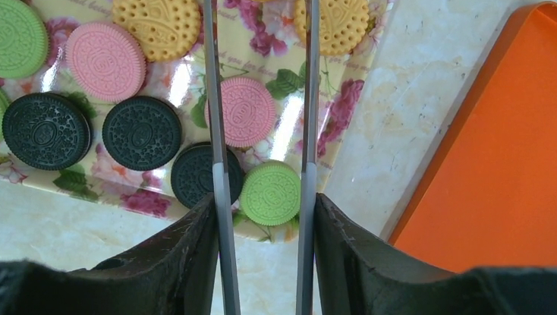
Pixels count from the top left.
What's the distance to pixel (385, 220) from the camera position, in cm?
25.6 cm

As seen in the photo, which lies farther from the camera: pixel (401, 312) or pixel (80, 95)?
pixel (80, 95)

Tell me the distance between the camera and pixel (266, 275). [cm]
25.2 cm

What distance separates pixel (93, 190) from the camera, in cm?
20.6 cm

At what distance from the camera does pixel (45, 272) appear, in cm?
3.8 cm

How far into the scene is pixel (42, 166), counting from the camera, in cm?
19.4 cm

How far would I have to move to get from pixel (80, 95) to pixel (266, 275) in a straight line, in cm?
17.9 cm

